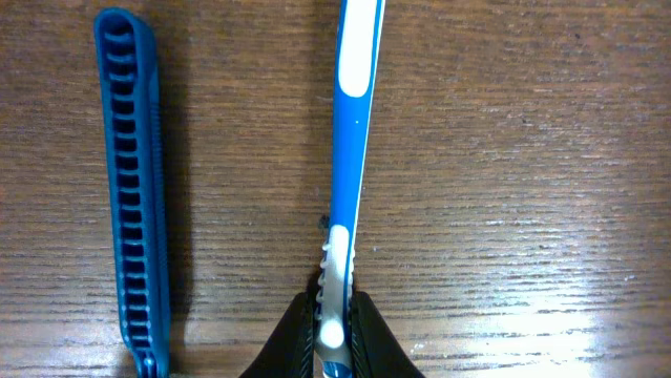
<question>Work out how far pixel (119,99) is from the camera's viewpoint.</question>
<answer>8.0 cm</answer>
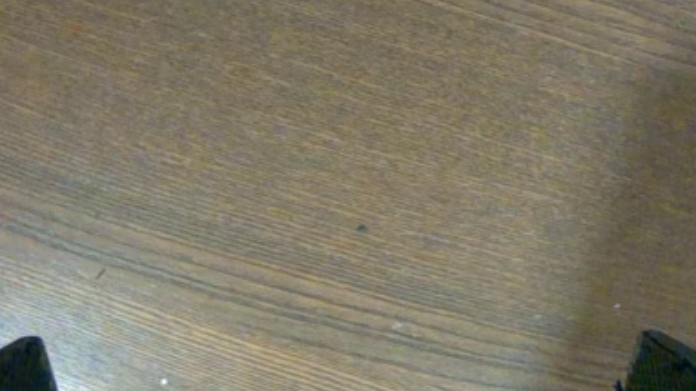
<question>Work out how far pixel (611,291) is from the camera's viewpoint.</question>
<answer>27.1 cm</answer>
